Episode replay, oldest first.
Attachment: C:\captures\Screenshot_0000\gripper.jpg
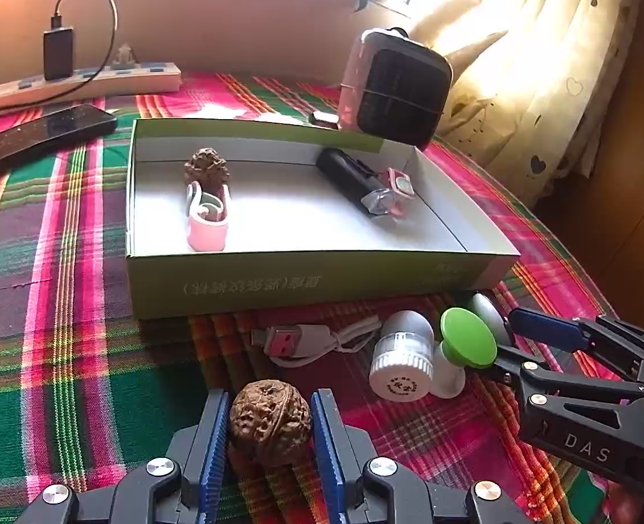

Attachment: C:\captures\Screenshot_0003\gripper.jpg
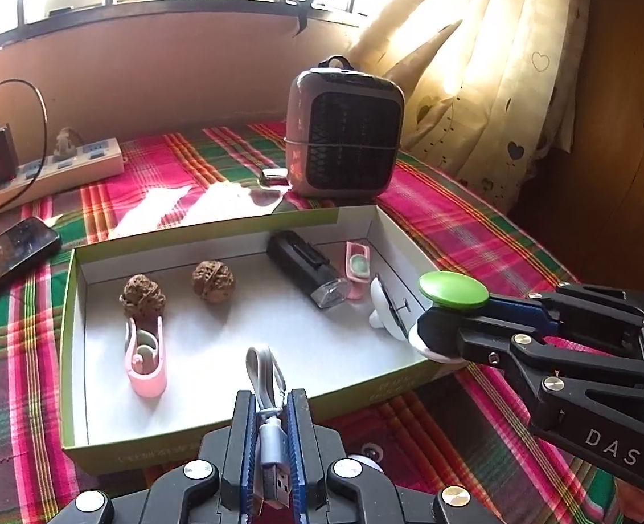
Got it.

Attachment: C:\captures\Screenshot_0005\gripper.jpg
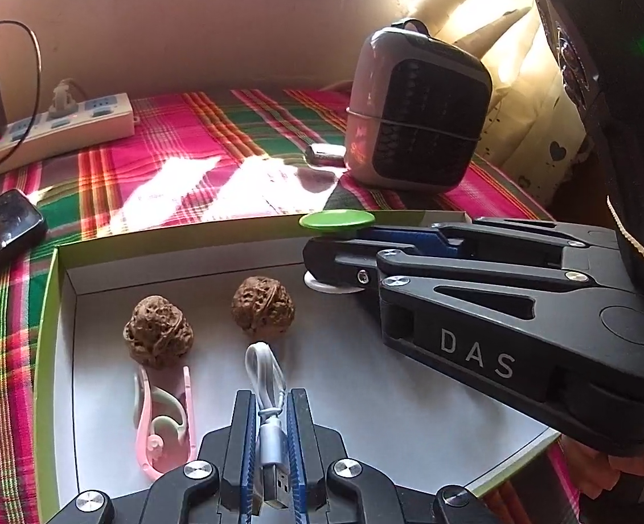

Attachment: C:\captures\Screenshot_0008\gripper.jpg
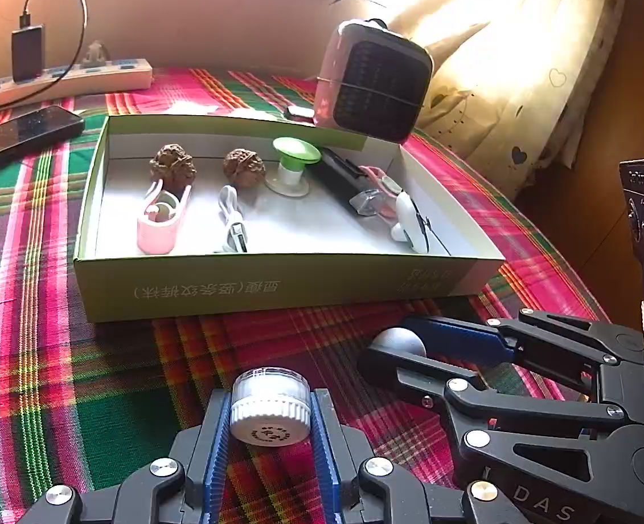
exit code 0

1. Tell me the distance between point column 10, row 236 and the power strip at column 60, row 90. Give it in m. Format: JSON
{"estimate_m": 0.254}
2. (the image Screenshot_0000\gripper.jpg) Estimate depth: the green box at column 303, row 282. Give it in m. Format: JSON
{"estimate_m": 0.150}
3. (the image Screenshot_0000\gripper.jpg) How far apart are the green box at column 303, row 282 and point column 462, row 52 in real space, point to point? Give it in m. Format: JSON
{"estimate_m": 0.609}
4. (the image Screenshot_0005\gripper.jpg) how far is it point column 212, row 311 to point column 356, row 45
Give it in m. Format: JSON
{"estimate_m": 0.502}
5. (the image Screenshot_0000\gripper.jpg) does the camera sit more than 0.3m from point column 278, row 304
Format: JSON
{"estimate": false}
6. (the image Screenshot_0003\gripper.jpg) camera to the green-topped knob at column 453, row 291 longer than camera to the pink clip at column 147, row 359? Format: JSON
{"estimate": false}
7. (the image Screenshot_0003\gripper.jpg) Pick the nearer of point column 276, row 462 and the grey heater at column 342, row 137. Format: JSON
{"estimate": "point column 276, row 462"}
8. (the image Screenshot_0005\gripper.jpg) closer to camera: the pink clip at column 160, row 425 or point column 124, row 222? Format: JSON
{"estimate": "pink clip at column 160, row 425"}
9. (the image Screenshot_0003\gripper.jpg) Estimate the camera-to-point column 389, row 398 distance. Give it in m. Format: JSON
{"estimate_m": 0.193}
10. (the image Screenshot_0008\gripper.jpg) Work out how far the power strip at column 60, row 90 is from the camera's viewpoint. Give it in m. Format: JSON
{"estimate_m": 0.274}
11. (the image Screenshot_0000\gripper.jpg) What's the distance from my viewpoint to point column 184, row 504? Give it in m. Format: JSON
{"estimate_m": 0.059}
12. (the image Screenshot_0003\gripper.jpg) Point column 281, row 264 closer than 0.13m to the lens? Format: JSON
{"estimate": false}
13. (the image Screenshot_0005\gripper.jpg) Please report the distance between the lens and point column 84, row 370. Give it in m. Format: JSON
{"estimate_m": 0.121}
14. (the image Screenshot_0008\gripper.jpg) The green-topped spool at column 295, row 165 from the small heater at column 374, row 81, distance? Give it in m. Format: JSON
{"estimate_m": 0.168}
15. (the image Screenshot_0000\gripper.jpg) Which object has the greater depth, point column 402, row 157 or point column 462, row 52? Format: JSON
{"estimate": "point column 462, row 52"}
